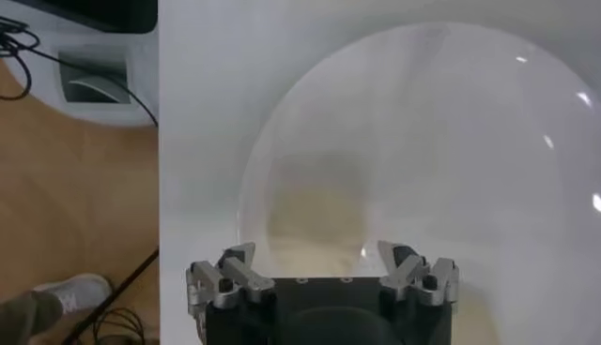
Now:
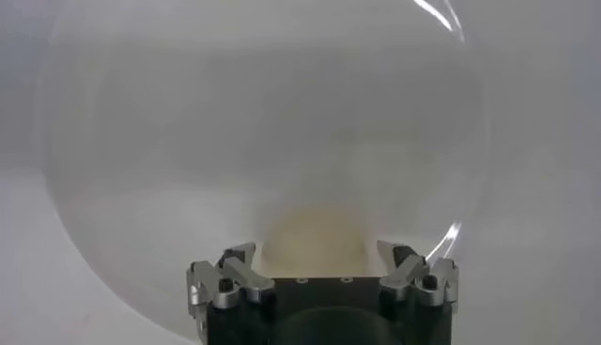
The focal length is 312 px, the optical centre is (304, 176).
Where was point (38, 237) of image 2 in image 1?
hidden
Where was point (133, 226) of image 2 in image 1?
hidden
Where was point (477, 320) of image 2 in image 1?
out of view
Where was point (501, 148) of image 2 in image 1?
out of view
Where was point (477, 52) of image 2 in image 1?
out of view
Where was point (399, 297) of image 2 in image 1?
on the gripper
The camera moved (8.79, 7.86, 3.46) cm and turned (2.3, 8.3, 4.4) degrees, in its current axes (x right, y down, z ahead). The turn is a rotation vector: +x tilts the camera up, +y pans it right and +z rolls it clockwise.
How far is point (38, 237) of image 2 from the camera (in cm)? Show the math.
Same point in image 1: hidden, so can't triangulate
Depth by eye ≈ 21.6 cm
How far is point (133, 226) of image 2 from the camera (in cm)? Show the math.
Same point in image 1: hidden, so can't triangulate
Depth by eye ≈ 21.9 cm
